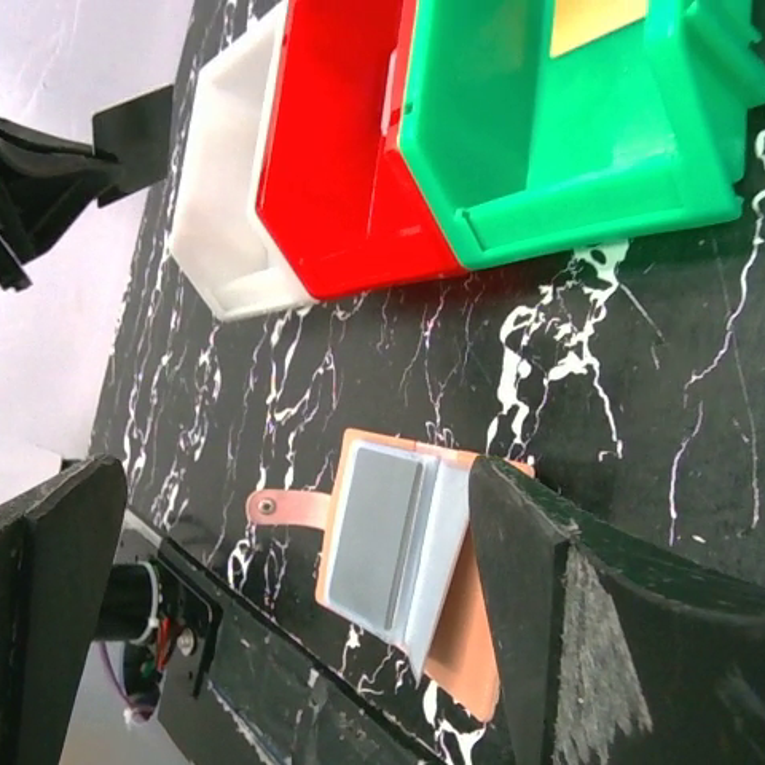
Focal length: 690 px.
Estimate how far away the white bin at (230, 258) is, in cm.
48.4
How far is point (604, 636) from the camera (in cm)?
7.9
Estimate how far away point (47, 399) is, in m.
0.80
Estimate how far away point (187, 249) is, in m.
0.49
